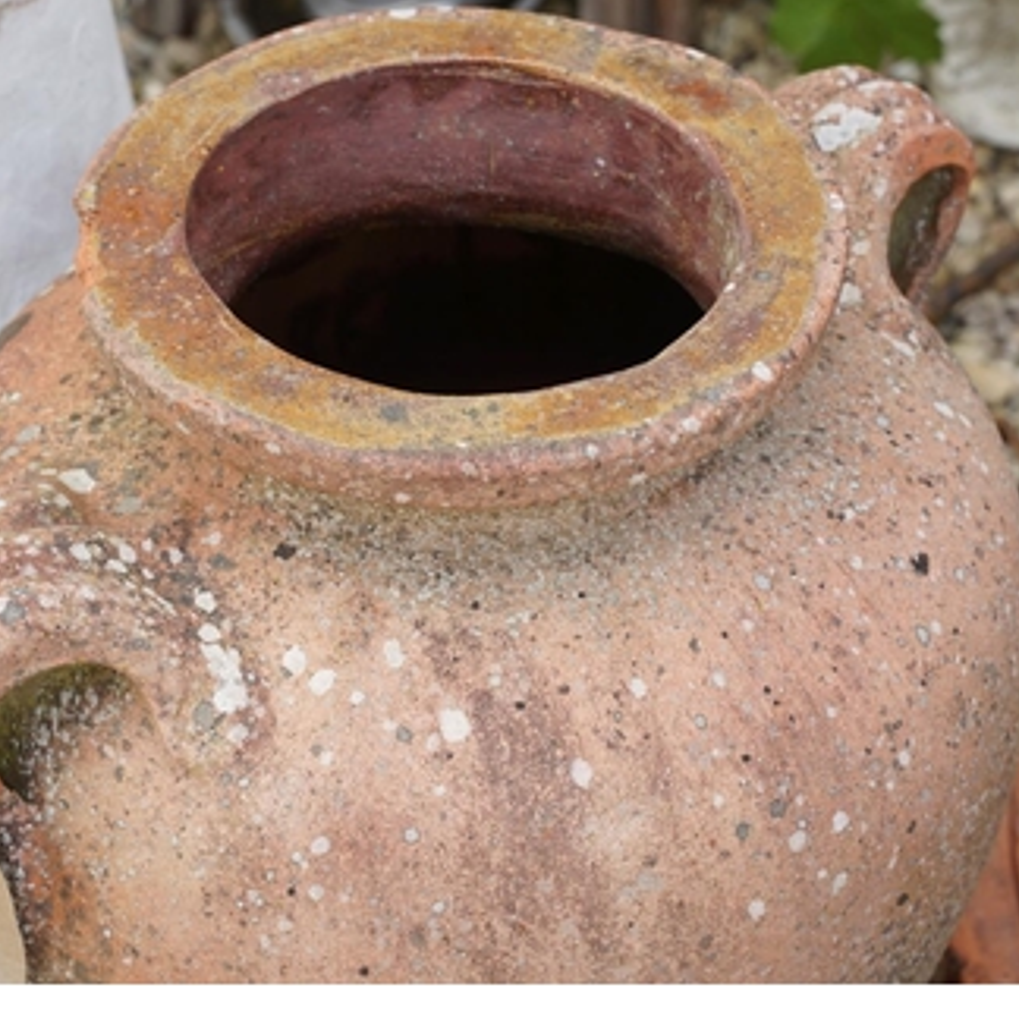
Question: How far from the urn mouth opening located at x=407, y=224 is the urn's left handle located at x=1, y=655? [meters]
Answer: I'd say 0.278 meters.

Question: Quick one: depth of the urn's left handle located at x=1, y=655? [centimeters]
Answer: That's 98.8 centimeters.

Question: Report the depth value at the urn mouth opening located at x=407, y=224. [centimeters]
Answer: Looks like 118.7 centimeters.

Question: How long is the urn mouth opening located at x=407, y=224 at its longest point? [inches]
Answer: 10.5 inches.

